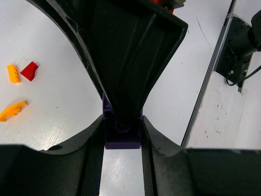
> Can you estimate how long the orange studded bar seen at (13, 73) is (inches)?
My estimate is 1.4 in.
> What is the direct line distance between the red wedge seen at (30, 70) and the orange studded bar seen at (13, 73) (inches)?
Around 1.1 in.
> depth from camera for the orange studded bar seen at (13, 73)
Measure in inches.
It's 11.4 in away.
> Can u tell how long the red wedge seen at (30, 70) is
Measure in inches.
Around 1.2 in, longest side.
